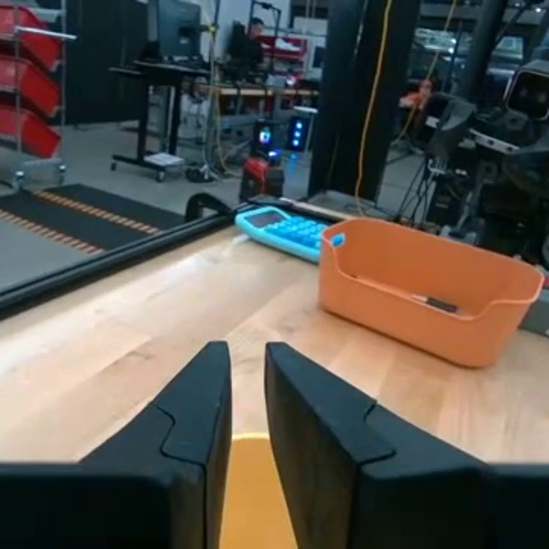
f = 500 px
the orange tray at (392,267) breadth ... 18 centimeters
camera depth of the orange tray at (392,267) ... 57 centimeters
